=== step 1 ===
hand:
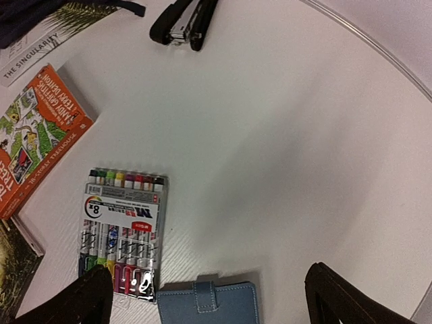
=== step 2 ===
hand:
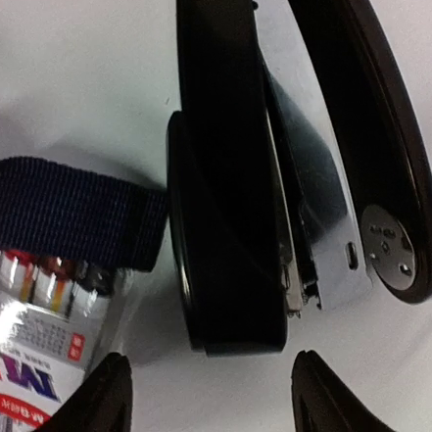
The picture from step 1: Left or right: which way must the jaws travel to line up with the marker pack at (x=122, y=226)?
Left

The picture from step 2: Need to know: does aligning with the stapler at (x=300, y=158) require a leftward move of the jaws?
No

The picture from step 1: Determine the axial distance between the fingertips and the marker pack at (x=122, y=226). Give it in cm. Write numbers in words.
Twelve centimetres

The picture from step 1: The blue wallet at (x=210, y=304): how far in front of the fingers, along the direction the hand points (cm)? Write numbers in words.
Six centimetres

